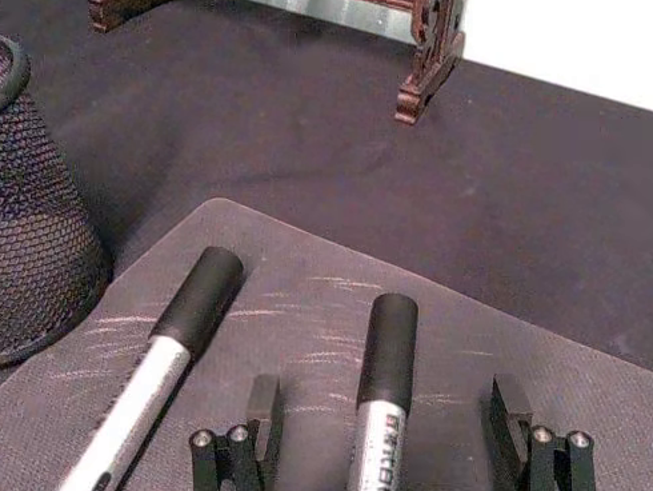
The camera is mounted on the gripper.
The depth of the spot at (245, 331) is 0.219 meters.
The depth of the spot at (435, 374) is 0.205 meters.
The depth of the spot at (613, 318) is 0.222 meters.
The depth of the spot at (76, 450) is 0.188 meters.
